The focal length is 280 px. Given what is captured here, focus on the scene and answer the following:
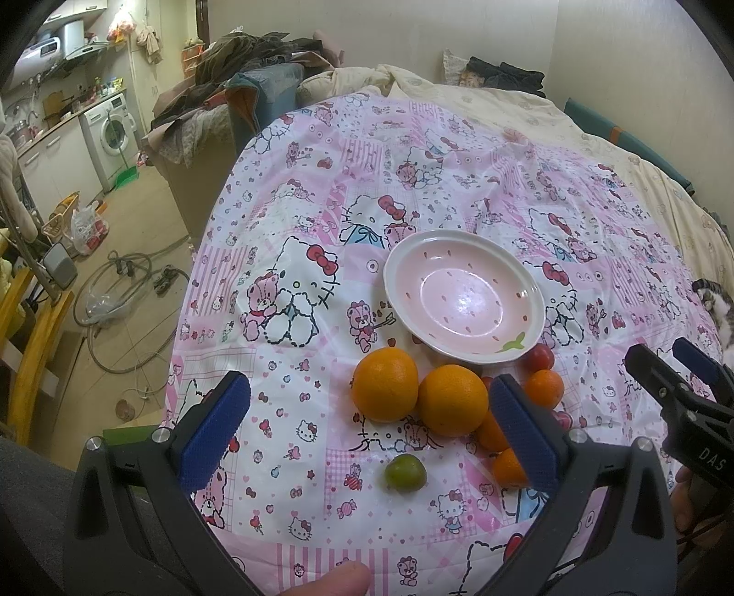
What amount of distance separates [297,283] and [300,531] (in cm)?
23.6

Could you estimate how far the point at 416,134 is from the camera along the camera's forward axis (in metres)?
0.556

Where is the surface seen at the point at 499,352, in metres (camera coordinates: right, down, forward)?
(0.133, 0.059, 0.261)

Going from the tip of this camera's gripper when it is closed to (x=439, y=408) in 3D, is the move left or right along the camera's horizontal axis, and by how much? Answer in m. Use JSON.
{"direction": "right", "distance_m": 0.055}

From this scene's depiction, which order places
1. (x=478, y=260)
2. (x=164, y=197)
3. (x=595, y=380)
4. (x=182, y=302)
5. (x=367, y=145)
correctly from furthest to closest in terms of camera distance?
(x=164, y=197) → (x=182, y=302) → (x=367, y=145) → (x=478, y=260) → (x=595, y=380)

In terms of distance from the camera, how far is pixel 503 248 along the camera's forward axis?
13.90 inches

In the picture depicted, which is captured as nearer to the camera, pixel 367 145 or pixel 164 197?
pixel 367 145

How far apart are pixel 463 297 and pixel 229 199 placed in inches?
13.98

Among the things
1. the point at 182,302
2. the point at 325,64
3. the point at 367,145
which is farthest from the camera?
the point at 182,302

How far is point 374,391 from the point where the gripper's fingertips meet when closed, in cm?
8.2

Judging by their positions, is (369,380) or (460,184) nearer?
(369,380)

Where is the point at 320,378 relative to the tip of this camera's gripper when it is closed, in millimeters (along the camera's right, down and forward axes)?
(-42, 39, 108)

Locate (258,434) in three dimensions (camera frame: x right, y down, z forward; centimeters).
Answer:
(-8.8, 11.2, 19.4)

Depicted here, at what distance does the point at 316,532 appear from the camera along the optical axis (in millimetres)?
149

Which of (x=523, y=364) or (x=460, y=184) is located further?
(x=460, y=184)

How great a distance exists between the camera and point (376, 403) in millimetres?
202

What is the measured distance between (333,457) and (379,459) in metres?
0.037

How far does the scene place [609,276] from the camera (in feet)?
1.106

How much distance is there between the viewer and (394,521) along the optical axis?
162 millimetres

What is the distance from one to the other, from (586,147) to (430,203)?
3.155ft

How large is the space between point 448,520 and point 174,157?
895mm

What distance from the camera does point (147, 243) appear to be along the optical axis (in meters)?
1.078

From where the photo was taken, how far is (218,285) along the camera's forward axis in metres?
0.323

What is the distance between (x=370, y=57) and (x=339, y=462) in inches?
64.00

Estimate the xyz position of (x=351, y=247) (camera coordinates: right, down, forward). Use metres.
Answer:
(-0.021, -0.057, 0.341)

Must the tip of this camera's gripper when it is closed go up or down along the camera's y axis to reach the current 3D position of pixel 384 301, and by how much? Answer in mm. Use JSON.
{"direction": "up", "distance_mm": 27}

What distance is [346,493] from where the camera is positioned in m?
0.176
